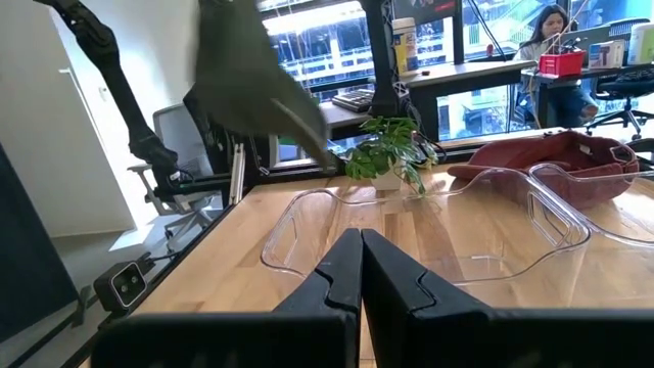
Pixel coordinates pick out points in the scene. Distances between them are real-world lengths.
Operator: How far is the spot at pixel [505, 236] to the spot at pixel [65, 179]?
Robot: 147.8 inches
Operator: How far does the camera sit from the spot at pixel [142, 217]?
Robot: 129.5 inches
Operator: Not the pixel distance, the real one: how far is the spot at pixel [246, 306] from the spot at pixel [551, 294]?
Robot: 12.9 inches
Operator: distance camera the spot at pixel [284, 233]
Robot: 21.9 inches
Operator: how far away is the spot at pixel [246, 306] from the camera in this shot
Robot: 15.4 inches
